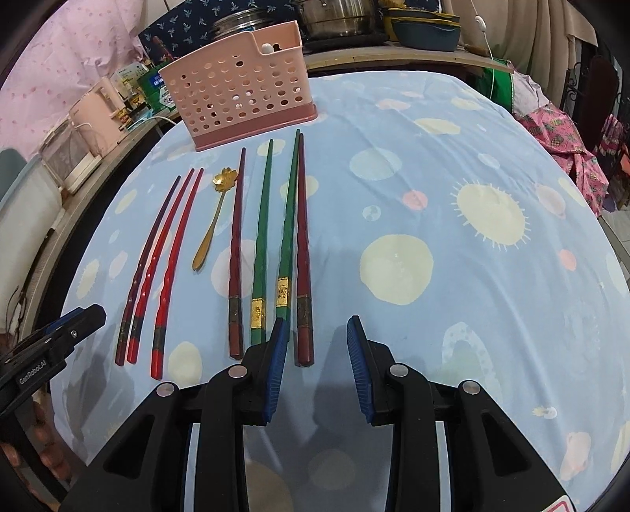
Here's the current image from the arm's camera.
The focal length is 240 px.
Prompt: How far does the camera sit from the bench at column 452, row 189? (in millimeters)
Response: 164

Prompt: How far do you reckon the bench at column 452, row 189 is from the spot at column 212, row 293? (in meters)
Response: 0.196

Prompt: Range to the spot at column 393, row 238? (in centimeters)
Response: 15.2

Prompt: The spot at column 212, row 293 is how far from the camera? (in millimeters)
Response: 160

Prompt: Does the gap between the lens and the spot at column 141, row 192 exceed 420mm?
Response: Nope

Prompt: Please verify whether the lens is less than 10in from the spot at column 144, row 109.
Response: Nope

